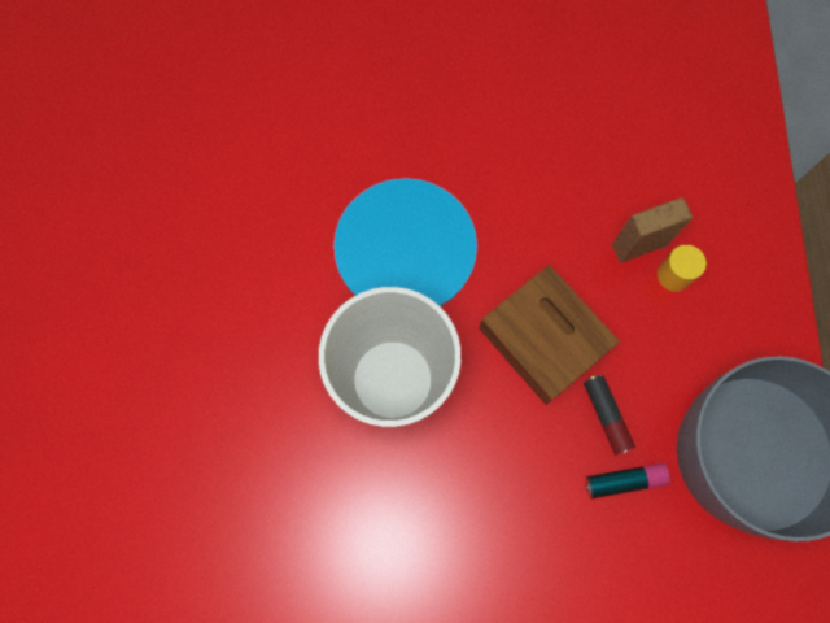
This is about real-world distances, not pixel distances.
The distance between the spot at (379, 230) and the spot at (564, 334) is 14 cm.
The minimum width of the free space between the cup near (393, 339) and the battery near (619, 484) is 11 cm.
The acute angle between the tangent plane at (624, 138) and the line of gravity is 90 deg.
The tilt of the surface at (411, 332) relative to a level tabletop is 81 deg.
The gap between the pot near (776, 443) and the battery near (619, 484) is 1 cm.
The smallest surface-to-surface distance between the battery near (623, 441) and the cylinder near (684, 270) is 8 cm.
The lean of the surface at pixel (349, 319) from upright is 9 deg.
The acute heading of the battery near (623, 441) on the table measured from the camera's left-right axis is 69 deg.
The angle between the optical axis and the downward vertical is 15 deg.
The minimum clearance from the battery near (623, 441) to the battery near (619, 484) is 1 cm.
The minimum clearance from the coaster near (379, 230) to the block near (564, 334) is 3 cm.
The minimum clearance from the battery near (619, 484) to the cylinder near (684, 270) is 12 cm.
